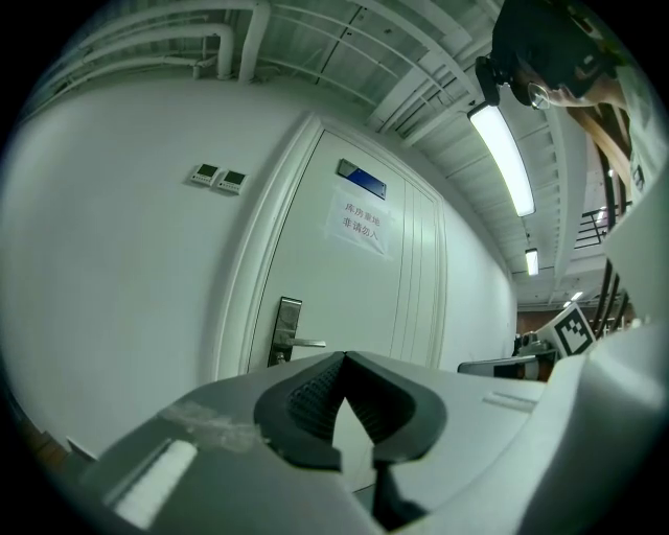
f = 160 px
The surface at (435, 180) is at a depth of 105.5 centimeters.
The picture puts the surface at (436, 169) at a depth of 110.9 centimeters.
The surface at (317, 395) appears at a camera distance of 6.4 centimeters.
In camera coordinates, the surface at (376, 234) has a depth of 70.2 centimeters.
The distance separating the surface at (376, 234) and the surface at (372, 319) is roughly 37.6 centimeters.
The distance of the surface at (317, 395) from the surface at (464, 279) is about 134.4 centimeters.
